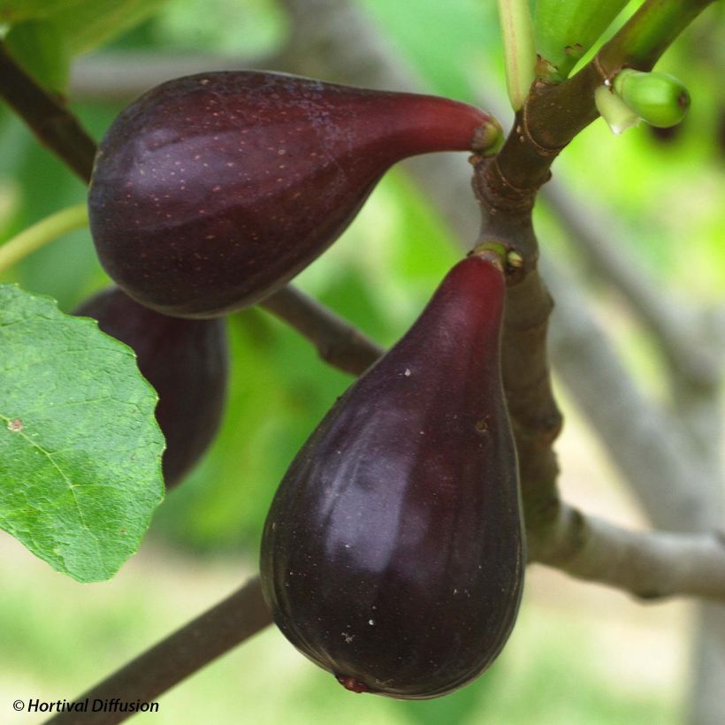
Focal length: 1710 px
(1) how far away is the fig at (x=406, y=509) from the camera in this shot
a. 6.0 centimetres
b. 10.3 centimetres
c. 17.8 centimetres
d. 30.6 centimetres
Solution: d.
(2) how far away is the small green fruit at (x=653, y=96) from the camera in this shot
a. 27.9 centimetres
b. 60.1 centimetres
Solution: a.
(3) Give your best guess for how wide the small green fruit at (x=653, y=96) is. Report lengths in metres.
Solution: 0.008 metres
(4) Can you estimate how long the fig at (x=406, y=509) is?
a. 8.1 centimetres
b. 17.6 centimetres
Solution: a.
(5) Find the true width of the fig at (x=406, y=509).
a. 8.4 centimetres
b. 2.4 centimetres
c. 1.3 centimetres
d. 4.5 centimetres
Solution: d.
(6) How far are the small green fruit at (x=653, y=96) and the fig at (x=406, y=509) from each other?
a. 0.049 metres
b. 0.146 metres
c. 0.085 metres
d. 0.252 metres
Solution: c.
